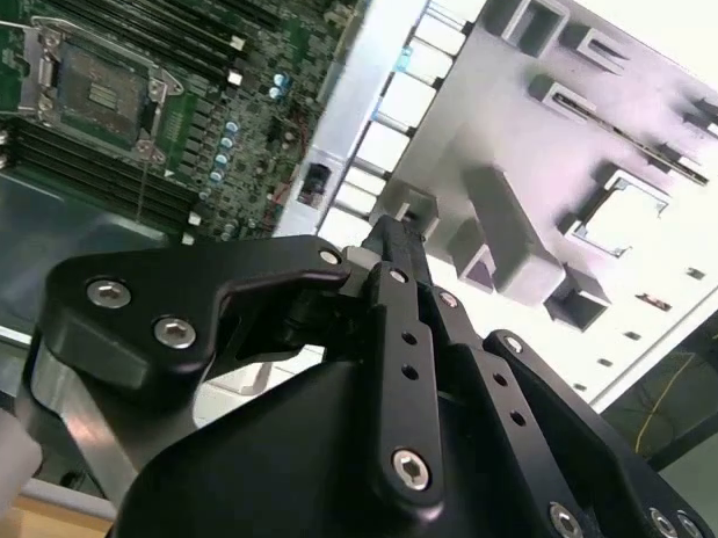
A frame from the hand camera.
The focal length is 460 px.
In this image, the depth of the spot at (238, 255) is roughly 0.097 m.
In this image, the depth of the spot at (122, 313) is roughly 0.070 m.
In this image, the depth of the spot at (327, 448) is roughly 0.069 m.
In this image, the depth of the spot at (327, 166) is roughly 0.191 m.
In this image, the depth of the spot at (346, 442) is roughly 0.072 m.
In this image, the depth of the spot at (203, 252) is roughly 0.092 m.
